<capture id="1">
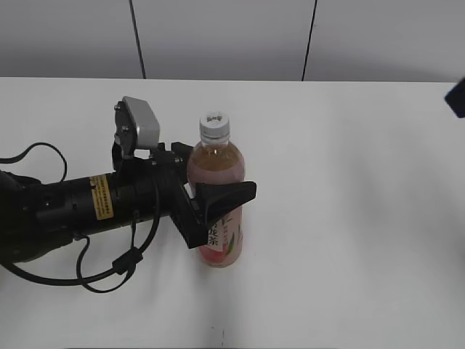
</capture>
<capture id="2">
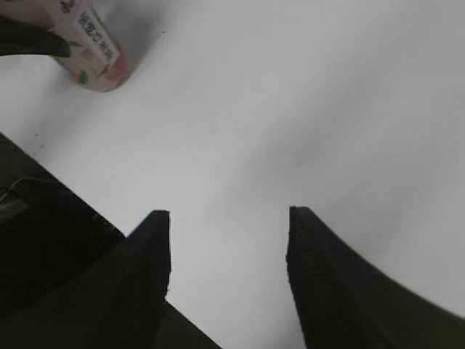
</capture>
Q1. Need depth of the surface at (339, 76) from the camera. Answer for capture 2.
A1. 16.2 inches.

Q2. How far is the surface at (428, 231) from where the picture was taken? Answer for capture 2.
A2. 15.5 inches.

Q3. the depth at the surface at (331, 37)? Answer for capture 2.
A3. 16.4 inches.

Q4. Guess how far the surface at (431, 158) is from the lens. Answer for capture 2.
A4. 15.8 inches.

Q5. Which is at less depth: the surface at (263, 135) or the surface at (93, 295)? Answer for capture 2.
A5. The surface at (93, 295).

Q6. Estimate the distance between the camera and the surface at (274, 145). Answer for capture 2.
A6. 15.8 inches.

